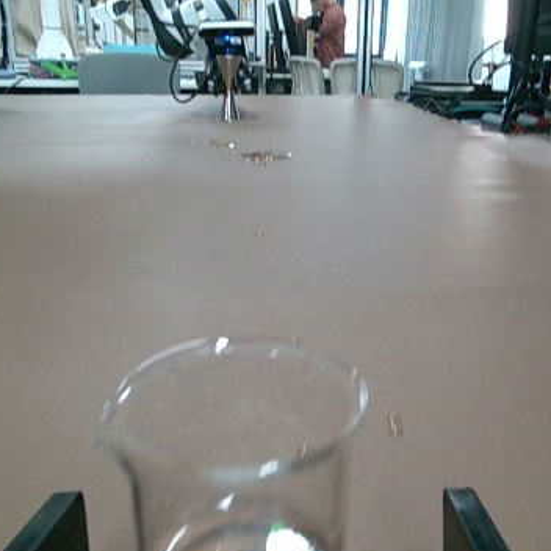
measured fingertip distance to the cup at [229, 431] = 4.8 cm
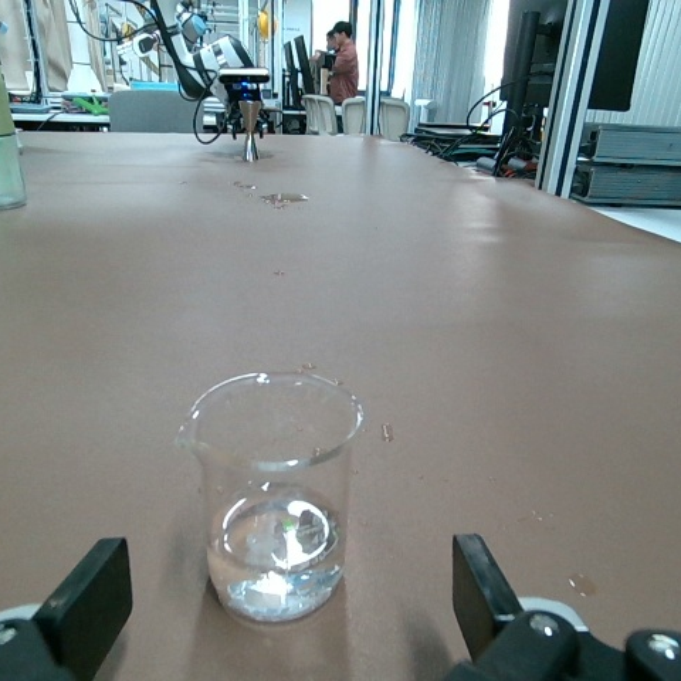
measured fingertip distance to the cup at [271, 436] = 8.6 cm
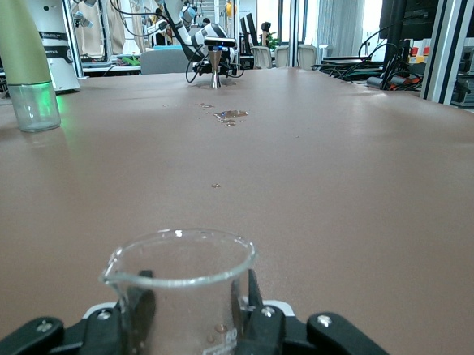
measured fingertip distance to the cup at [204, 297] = 3.9 cm
